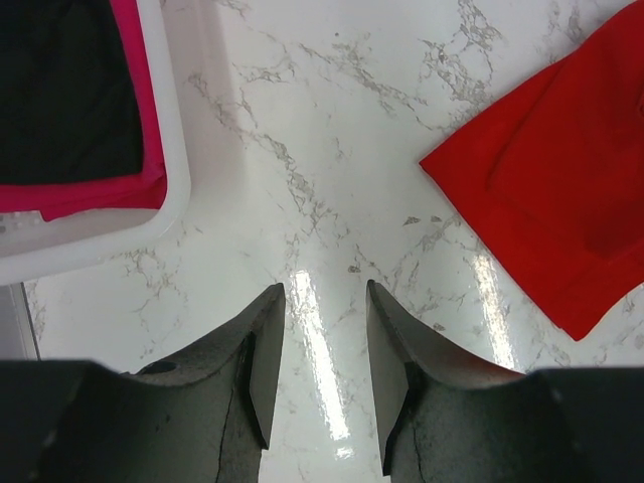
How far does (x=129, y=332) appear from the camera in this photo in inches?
13.55

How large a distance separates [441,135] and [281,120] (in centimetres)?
13.5

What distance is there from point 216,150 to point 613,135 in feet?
0.990

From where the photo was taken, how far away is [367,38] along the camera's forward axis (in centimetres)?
33.2

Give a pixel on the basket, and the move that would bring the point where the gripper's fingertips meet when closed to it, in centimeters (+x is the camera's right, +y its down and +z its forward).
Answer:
(177,132), offset (-8.8, -8.5, 8.7)

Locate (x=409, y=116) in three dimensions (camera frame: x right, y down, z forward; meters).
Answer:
(0.068, -0.106, 0.330)

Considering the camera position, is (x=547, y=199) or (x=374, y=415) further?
(x=374, y=415)

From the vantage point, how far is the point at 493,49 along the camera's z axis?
1.070 ft

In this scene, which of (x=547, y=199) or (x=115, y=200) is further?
(x=115, y=200)

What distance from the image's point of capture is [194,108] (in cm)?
34.0

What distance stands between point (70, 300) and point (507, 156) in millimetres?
387

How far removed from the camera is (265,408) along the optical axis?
107 mm

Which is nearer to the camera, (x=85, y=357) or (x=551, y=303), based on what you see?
(x=551, y=303)

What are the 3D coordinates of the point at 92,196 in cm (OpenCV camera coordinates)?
(-19.2, -3.7, 31.8)

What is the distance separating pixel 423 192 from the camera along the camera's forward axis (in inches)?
12.98

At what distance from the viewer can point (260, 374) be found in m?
0.096

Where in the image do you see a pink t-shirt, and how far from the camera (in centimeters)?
(101, 190), 31.6 centimeters

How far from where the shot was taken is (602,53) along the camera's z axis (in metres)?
0.284

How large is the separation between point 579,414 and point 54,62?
14.82 inches

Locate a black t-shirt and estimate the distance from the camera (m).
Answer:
(70,91), 0.295 m
